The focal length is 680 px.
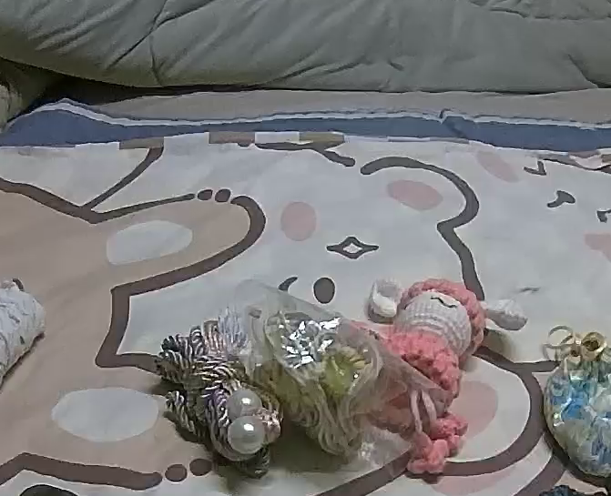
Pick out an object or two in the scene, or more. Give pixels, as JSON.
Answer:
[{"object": "braided pearl tie", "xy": [215, 397]}]

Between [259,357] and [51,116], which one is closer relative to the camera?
[259,357]

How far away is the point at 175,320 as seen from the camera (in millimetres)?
439

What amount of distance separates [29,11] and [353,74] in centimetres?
36.5

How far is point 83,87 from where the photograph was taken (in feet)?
2.513

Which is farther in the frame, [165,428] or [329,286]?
[329,286]

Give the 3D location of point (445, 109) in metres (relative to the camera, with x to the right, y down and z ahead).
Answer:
(0.151, -0.157, 0.732)

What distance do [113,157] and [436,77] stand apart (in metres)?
0.404

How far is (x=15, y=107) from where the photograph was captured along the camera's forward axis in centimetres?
71.4

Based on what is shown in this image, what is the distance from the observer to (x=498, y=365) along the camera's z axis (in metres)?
0.420

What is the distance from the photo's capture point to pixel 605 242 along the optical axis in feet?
1.773

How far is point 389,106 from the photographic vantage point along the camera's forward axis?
29.08 inches

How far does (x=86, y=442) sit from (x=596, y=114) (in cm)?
69.8

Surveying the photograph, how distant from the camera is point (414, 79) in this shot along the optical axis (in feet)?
2.588

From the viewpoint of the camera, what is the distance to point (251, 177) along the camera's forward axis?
22.18 inches

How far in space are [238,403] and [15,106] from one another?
0.536m

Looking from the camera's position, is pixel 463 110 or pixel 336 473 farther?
pixel 463 110

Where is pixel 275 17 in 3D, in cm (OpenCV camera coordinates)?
(-3.3, -26.7, 75.0)
